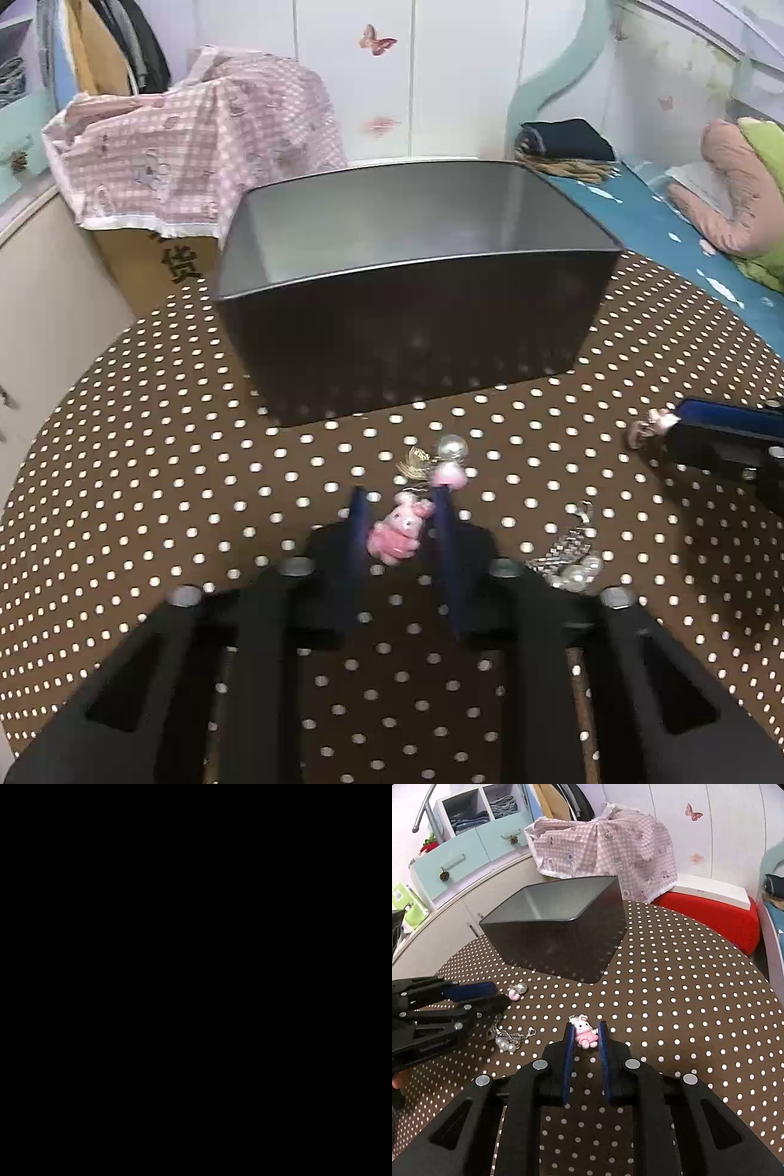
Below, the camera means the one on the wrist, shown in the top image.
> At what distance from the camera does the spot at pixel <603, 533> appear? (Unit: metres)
roughly 0.116 metres
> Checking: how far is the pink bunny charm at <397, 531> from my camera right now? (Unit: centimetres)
roughly 11.7 centimetres
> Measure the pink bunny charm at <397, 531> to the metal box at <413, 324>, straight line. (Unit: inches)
roughly 2.7 inches
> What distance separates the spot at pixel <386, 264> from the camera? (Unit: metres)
roughly 0.103 metres
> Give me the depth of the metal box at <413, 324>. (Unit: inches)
roughly 4.8 inches
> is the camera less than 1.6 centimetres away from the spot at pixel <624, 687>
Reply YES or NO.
NO
